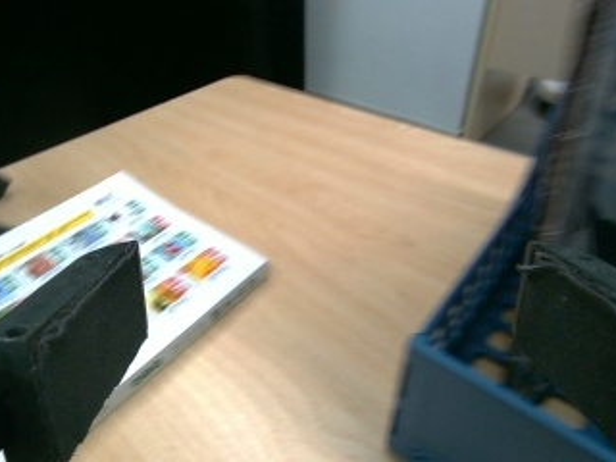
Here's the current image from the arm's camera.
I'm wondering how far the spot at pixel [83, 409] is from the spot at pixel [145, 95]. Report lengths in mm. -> Straight line: 1671 mm.
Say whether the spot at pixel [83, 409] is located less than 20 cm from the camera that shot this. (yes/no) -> Yes
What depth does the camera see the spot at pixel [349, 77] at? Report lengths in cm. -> Roughly 173.3 cm.
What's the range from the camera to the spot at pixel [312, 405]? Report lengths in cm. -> It's roughly 23.1 cm from the lens.
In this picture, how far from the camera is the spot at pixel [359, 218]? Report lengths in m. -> 0.359 m, roughly.
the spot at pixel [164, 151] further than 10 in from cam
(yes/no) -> Yes
